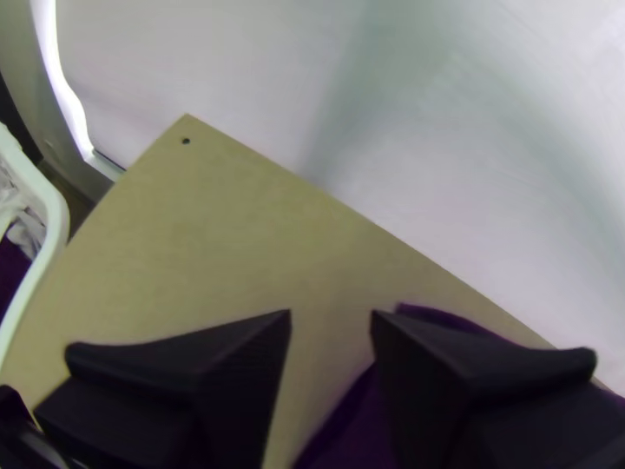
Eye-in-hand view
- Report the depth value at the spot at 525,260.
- 291 millimetres
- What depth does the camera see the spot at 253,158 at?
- 243 millimetres
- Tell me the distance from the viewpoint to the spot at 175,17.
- 214 millimetres
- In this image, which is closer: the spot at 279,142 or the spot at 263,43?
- The spot at 263,43
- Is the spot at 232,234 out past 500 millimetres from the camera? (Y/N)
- N
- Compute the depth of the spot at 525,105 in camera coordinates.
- 167 millimetres
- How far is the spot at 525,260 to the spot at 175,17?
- 466 millimetres
